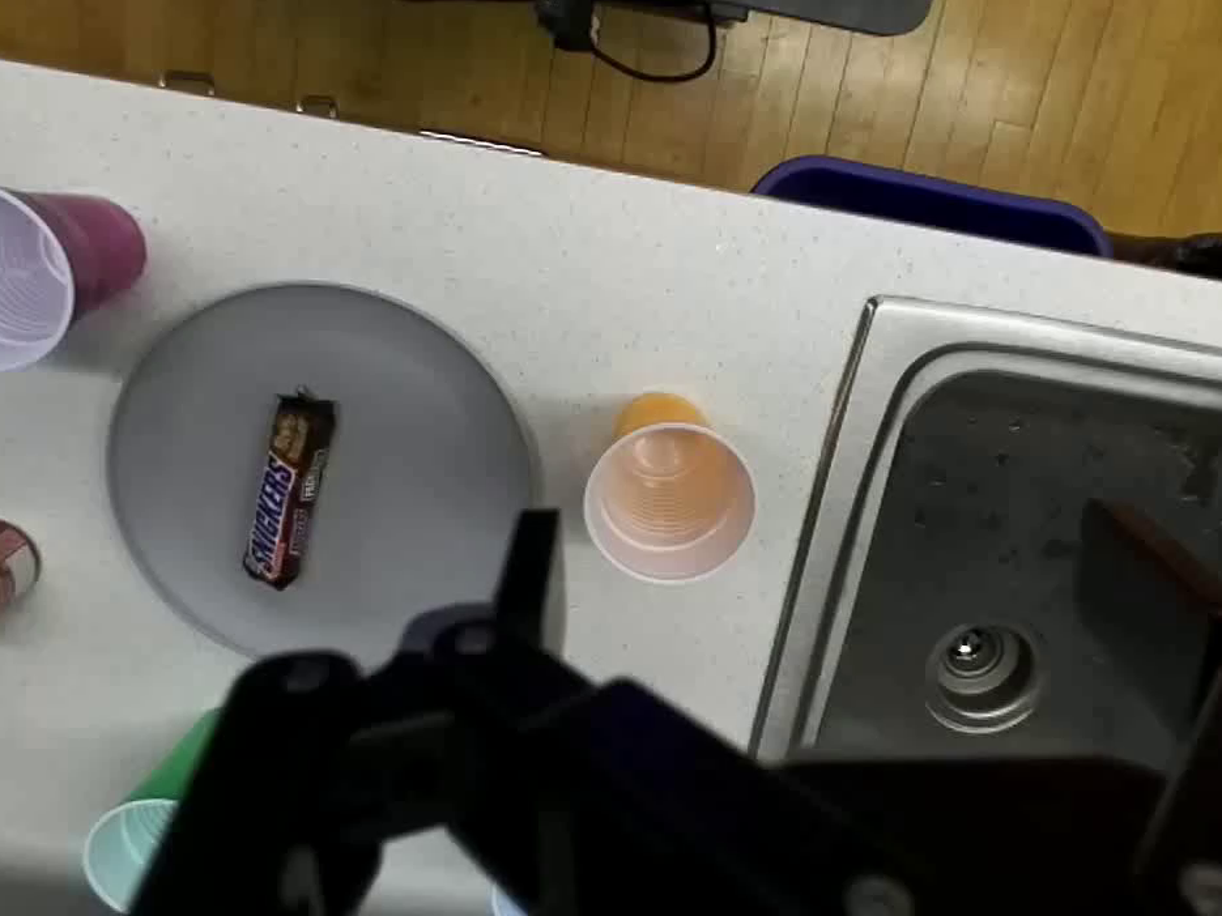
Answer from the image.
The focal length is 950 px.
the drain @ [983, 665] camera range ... 69 cm
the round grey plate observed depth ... 61 cm
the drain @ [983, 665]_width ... 8 cm
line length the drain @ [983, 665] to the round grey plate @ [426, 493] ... 41 cm
